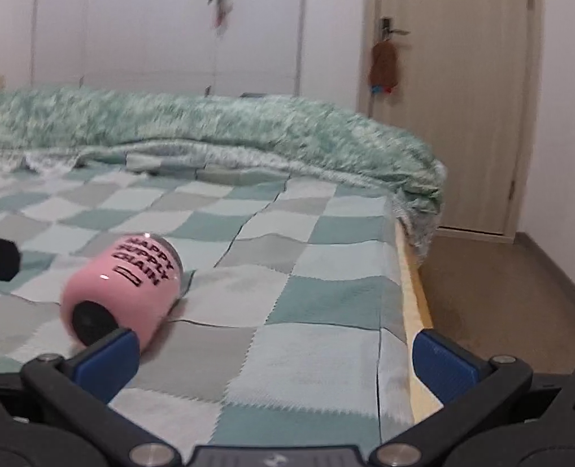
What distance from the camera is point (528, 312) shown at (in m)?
1.418

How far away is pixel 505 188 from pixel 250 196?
173.3cm

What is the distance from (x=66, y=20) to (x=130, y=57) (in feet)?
1.854

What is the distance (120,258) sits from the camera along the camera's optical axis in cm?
32.0

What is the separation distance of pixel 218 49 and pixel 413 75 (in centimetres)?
99.4

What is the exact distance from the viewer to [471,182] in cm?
201.0

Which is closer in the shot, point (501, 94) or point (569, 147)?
point (569, 147)

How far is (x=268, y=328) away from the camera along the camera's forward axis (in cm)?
33.8

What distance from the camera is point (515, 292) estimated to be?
1.572 meters

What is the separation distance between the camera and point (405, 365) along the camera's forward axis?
0.306 metres

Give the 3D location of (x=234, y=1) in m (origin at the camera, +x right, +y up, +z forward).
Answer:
(-0.267, 1.180, 1.899)

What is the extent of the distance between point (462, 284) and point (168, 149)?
132.6 centimetres

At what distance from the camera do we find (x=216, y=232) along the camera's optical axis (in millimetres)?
575

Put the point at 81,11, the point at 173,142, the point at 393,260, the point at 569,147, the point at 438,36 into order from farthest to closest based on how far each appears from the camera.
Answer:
the point at 81,11 → the point at 438,36 → the point at 569,147 → the point at 173,142 → the point at 393,260

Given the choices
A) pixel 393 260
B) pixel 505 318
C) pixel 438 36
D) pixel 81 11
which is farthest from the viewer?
pixel 81 11

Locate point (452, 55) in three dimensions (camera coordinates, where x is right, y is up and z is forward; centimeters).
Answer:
(81.1, 87.1, 182.0)

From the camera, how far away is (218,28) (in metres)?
1.958

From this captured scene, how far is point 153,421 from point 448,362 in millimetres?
199

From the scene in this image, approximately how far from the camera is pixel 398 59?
1874mm

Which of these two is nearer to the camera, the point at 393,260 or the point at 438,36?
the point at 393,260

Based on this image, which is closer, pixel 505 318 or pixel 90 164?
pixel 90 164

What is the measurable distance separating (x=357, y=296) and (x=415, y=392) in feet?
0.419

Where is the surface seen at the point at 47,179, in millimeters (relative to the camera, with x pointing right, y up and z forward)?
(-527, 119, 810)
